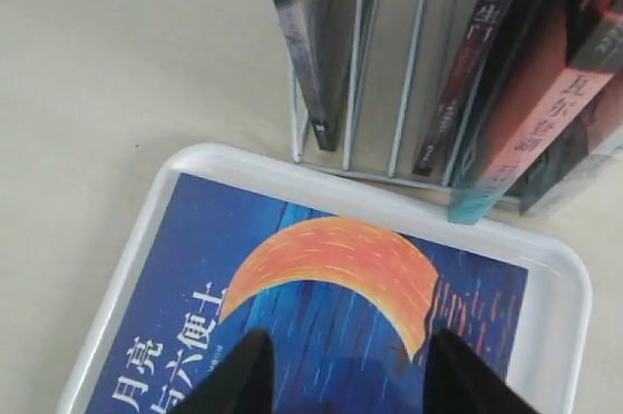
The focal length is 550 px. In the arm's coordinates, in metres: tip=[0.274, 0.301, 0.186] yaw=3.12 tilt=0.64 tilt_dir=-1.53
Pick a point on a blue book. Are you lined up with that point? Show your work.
Blue book: pixel (350, 295)
Spot straight below the gripper: (362, 375)
Offset right in the picture ≈ -0.007 m
Offset up in the picture ≈ 0.043 m
Picture right, in the arm's axes = (cos(yaw), sin(yaw)) = (cos(3.12), sin(3.12)) = (-1.000, 0.022)
Picture up, in the arm's axes = (-sin(yaw), cos(yaw)) = (-0.022, -1.000)
Move = offset right × picture right + offset up × picture up = -0.007 × (-1.000, 0.022) + 0.043 × (-0.022, -1.000) = (0.006, -0.043) m
Target = tip + move = (0.274, 0.301) + (0.006, -0.043) = (0.280, 0.258) m
Length of the move = √(0.006² + (-0.043)²) = 0.043 m
Lined up (within 0.02 m)? 0.043 ≥ 0.02, so no
